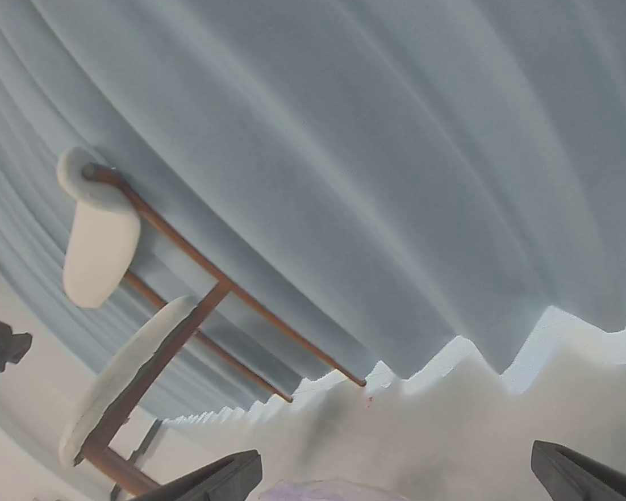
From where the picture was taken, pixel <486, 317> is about 32.5 cm away.
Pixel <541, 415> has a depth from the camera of 25.6 cm.
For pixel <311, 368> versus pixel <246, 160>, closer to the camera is pixel <246, 160>.
